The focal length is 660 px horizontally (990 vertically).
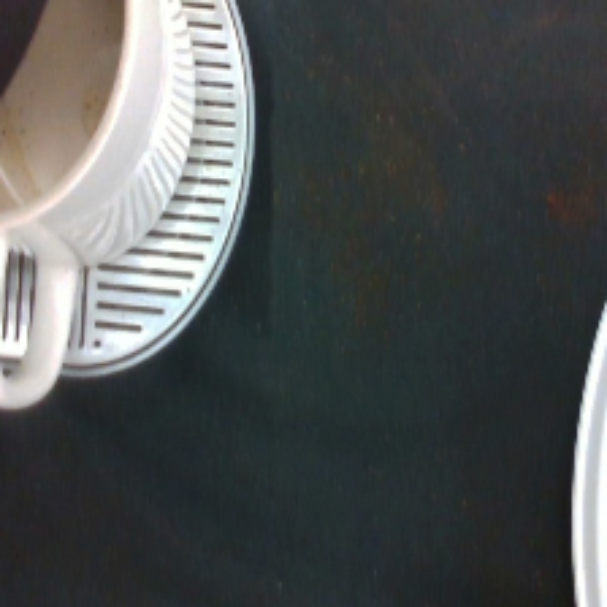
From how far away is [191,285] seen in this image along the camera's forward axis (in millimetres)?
296

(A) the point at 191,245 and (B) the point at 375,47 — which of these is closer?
(A) the point at 191,245

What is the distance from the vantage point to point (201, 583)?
0.313 metres

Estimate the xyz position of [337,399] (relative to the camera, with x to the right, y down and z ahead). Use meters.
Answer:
(0.011, 0.030, 0.317)

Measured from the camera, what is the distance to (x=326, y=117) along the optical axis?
0.321 meters

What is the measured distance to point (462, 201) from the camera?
32.1 centimetres

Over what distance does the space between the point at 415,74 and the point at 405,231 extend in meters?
0.051

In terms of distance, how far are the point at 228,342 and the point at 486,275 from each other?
12.5 cm

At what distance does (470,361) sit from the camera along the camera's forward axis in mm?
319

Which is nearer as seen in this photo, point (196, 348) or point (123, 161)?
point (123, 161)

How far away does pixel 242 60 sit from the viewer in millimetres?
299

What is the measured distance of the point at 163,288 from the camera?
0.296 metres

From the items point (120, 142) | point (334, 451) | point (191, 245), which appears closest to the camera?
point (120, 142)

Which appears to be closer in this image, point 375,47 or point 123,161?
point 123,161

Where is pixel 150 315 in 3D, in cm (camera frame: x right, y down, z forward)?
(-7.2, 0.3, 29.5)

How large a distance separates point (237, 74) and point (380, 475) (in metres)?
0.141

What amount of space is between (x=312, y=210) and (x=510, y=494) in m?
0.130

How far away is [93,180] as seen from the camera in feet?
0.710

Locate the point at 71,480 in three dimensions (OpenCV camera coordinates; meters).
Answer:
(-0.113, 0.055, 0.314)

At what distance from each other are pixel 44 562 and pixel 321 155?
7.14 inches

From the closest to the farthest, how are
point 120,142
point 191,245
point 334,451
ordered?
1. point 120,142
2. point 191,245
3. point 334,451

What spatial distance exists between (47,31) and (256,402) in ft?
0.470

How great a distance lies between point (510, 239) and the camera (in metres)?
0.321
